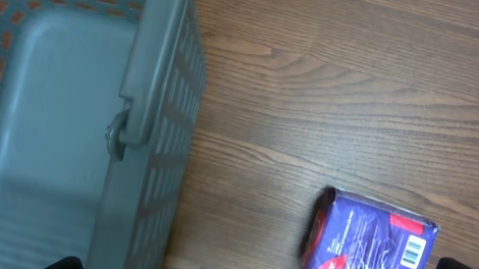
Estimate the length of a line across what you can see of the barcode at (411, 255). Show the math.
True size ≈ 3.3 cm
Opposite edges: (408, 267), (418, 237)
Size in the image = √((418 − 408)² + (267 − 237)²) = 32 px
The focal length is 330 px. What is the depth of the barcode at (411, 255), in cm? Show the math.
Distance = focal length × true size / size in the image = 330 × 3.3 / 32 = 34.0 cm
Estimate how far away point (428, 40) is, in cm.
41.1
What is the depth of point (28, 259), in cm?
41.1
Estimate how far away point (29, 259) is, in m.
0.411
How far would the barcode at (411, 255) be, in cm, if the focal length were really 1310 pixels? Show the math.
Distance = focal length × true size / size in the image = 1310 × 3.3 / 32 = 135.1 cm
